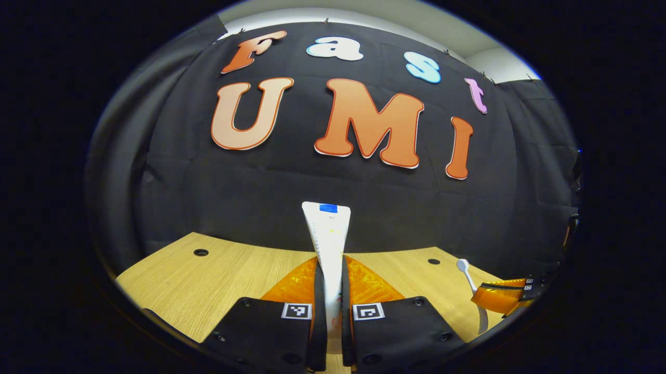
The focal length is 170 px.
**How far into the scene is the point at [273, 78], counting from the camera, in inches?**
The camera is 17.5 in from the point at [273, 78].

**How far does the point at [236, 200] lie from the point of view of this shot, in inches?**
Estimated at 21.0 in.

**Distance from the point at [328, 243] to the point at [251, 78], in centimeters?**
roughly 69.4 cm

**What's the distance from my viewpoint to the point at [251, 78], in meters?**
0.430 m.

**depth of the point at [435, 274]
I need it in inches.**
Approximately 18.1 in.

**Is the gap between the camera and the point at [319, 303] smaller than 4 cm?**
No

